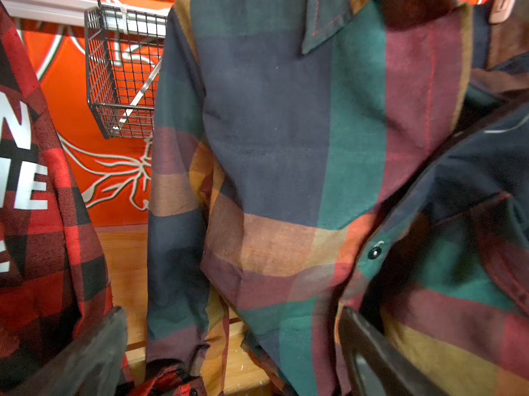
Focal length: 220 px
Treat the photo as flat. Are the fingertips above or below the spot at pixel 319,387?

above

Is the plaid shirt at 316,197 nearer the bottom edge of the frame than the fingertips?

no

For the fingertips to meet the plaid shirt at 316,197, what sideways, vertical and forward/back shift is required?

6.1 cm right, 1.1 cm up and 8.1 cm forward

